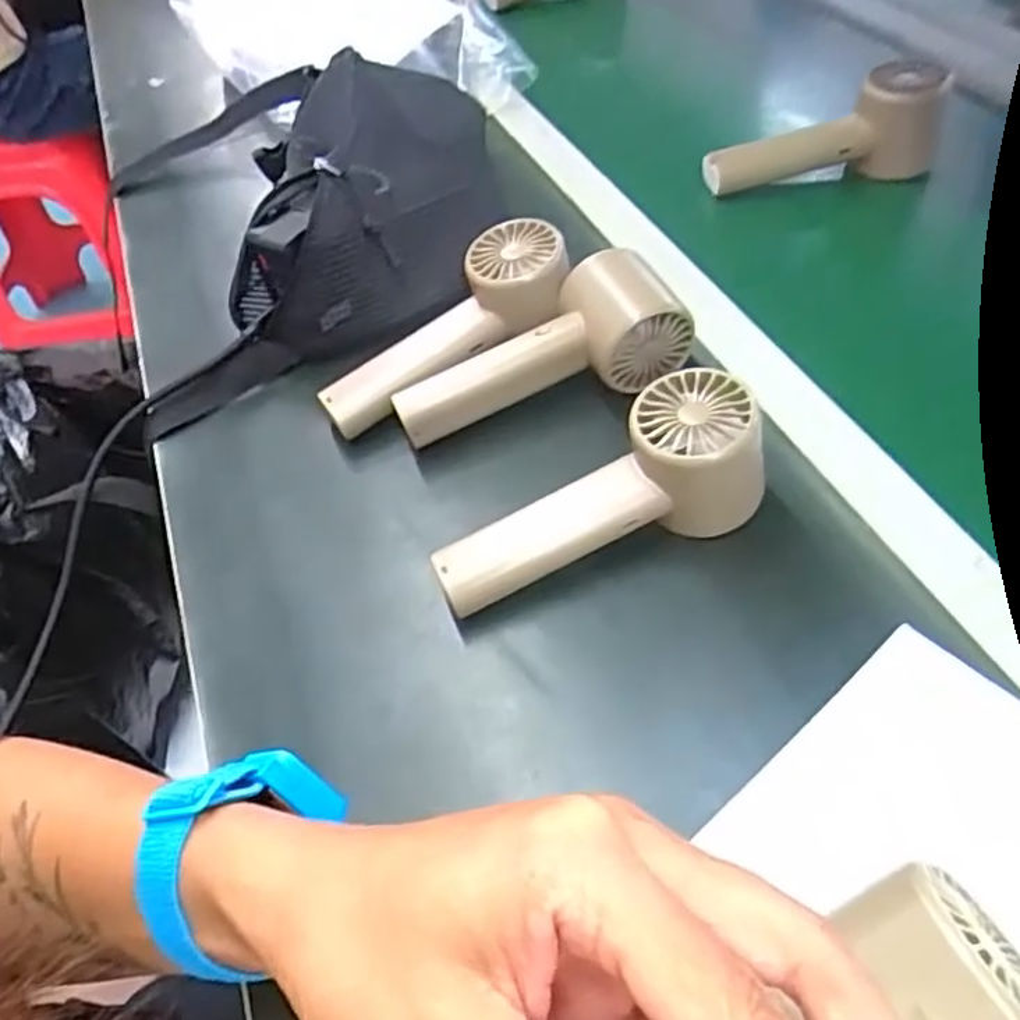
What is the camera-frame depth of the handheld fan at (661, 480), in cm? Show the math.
Edge pixels: (432, 555), (762, 448)
True span parallel to the image plane ≈ 15.6 cm
Span in the image = √((762 − 432)² + (555 − 448)²) = 347 px
Focal length ≈ 820 px
Depth = focal length × true span ÷ span in the image = 820 × 15.6 ÷ 347 = 36.9 cm
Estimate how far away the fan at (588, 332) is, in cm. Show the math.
Edge pixels: (417, 448), (658, 277)
True span parallel to the image plane ≈ 15.9 cm
Span in the image = √((658 − 417)² + (448 − 277)²) = 296 px
Depth = focal length × true span ÷ span in the image = 820 × 15.9 ÷ 296 = 44.0 cm
